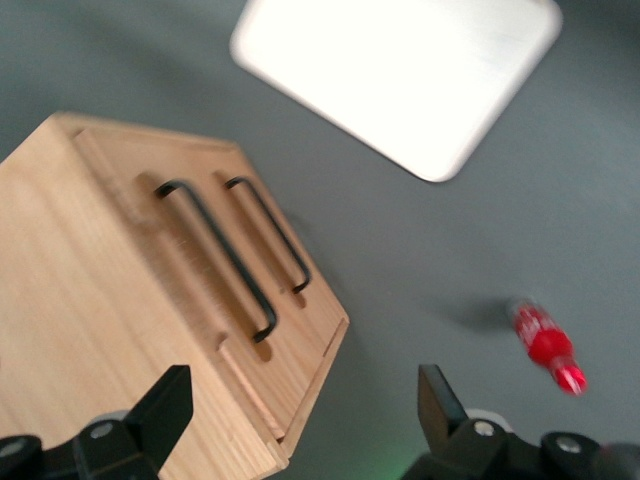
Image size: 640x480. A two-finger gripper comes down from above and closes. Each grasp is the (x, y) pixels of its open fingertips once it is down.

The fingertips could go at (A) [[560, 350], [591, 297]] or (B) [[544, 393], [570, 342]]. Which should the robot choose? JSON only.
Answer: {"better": "B", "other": "misses"}

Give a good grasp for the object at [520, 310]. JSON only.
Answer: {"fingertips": [[541, 368], [588, 372]]}

